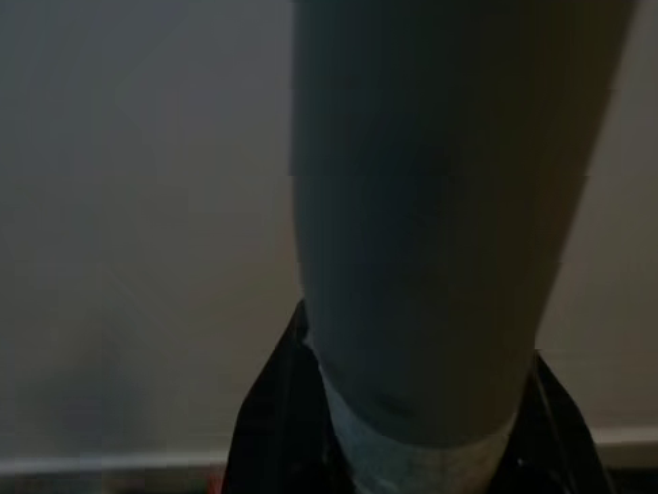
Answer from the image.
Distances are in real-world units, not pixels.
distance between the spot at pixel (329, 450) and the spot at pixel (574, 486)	3 centimetres.
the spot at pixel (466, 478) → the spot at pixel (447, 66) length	5 centimetres.
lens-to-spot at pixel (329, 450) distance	6 centimetres.
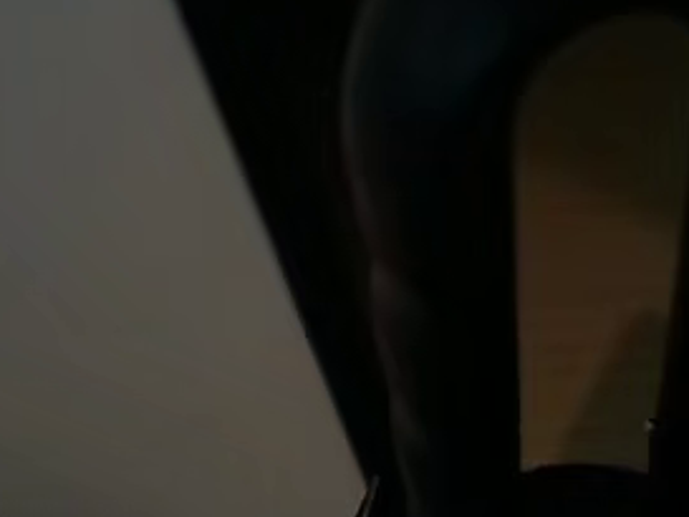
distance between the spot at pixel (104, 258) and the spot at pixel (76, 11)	14 centimetres.
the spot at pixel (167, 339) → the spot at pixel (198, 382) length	3 centimetres.
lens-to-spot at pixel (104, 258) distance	53 centimetres.
